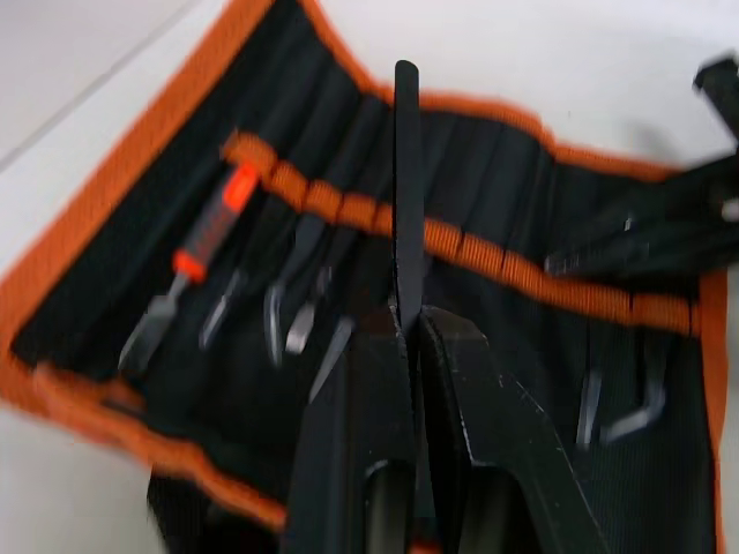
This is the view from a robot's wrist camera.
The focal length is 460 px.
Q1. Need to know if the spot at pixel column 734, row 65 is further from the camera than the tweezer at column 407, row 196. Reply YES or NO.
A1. YES.

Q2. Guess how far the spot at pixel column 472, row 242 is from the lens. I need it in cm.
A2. 16.8 cm.

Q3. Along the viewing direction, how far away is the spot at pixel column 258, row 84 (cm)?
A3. Around 17.8 cm.

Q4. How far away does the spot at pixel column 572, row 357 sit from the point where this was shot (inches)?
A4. It's about 6.0 in away.

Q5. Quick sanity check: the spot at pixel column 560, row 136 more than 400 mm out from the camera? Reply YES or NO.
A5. NO.

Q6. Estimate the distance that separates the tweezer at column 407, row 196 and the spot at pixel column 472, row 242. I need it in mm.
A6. roughly 63 mm

